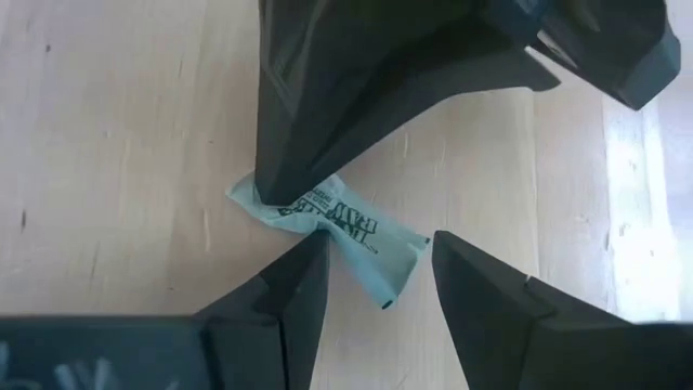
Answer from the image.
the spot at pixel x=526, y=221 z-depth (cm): 15.0
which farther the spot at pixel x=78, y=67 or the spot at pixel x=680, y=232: spot at pixel x=680, y=232
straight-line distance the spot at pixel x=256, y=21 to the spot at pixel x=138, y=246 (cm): 8.2
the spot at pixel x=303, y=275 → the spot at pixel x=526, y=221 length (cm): 11.5
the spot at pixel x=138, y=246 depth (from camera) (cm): 9.4
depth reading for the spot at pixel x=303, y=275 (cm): 7.5
